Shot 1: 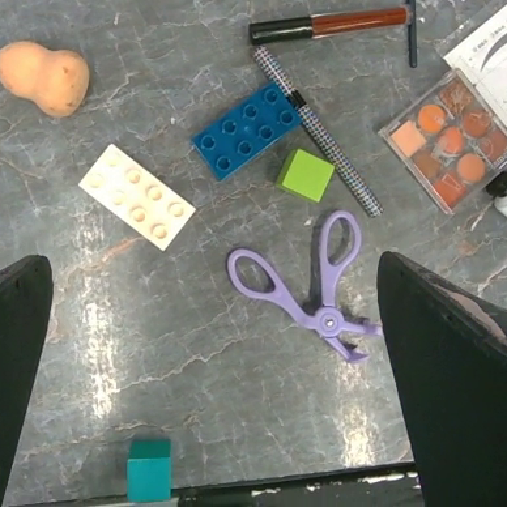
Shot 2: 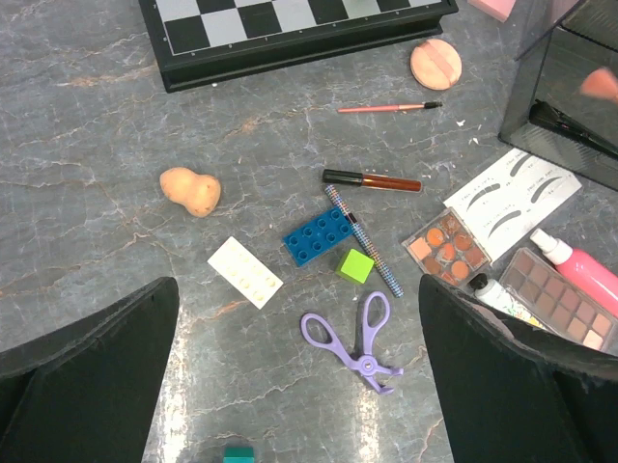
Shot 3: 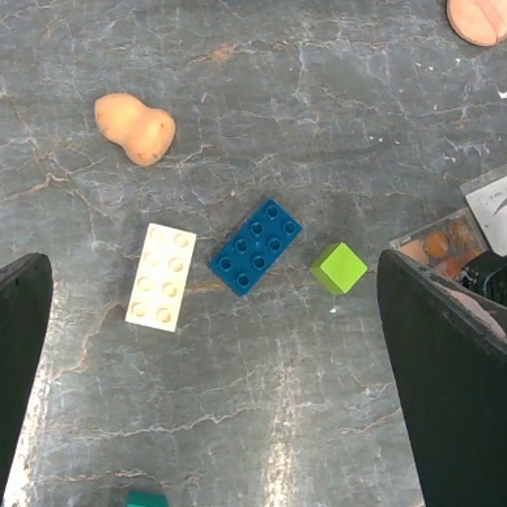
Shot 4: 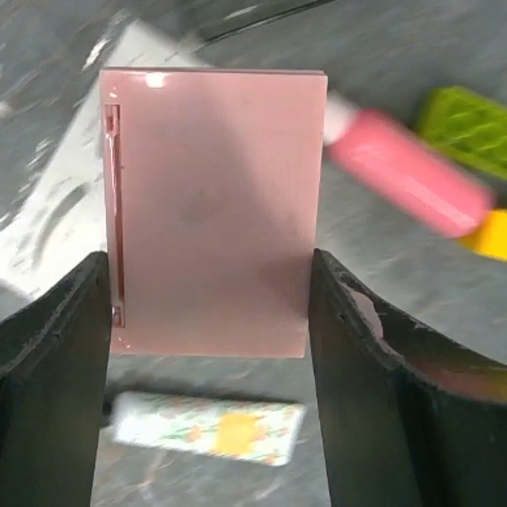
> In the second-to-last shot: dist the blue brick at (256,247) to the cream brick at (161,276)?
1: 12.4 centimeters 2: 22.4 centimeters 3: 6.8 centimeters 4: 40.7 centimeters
3
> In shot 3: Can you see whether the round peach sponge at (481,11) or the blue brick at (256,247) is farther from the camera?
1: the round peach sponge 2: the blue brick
1
